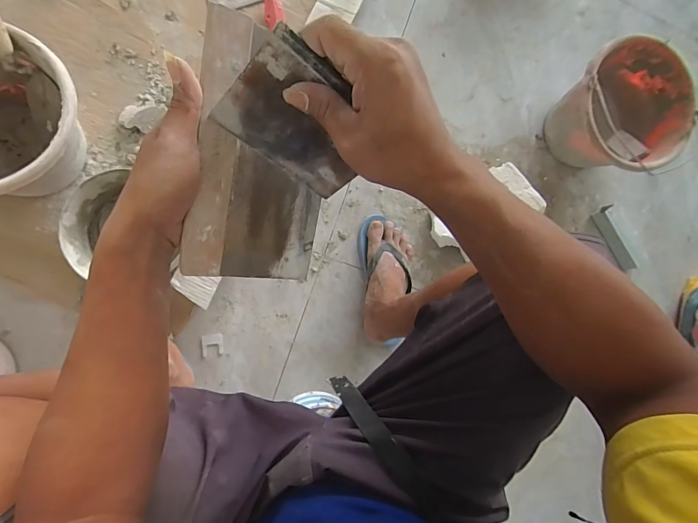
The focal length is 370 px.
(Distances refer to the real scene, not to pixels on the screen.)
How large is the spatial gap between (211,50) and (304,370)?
59.1 cm

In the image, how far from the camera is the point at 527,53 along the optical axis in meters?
0.83

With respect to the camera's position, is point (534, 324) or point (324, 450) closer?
point (534, 324)

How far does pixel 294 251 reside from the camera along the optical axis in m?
0.34

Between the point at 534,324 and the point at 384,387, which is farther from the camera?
the point at 384,387

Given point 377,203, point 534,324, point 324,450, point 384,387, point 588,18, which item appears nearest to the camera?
point 534,324

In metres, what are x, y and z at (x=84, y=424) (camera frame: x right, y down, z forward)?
(-0.180, 0.111, 0.248)

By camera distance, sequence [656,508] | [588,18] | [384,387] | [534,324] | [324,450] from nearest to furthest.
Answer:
[656,508] < [534,324] < [324,450] < [384,387] < [588,18]

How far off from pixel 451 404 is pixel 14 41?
2.347 feet

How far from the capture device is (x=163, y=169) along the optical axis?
24.6 centimetres

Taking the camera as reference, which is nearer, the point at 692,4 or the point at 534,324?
the point at 534,324

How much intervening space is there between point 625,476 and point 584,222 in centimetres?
76.1

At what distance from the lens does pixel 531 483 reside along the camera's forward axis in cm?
80.1

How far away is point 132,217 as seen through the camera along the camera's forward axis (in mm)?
254

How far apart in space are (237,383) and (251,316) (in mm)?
129

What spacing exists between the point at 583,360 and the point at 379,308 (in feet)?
1.30

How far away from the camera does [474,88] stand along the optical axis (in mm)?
814

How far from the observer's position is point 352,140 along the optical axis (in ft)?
0.76

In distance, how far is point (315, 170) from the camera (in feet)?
1.02

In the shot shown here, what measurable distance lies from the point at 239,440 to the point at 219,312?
0.996 feet

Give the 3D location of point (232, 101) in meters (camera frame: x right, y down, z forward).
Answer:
(-0.082, -0.113, 0.259)

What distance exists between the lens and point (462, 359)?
36.7 centimetres

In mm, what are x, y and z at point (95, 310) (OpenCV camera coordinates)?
(-181, 35, 260)
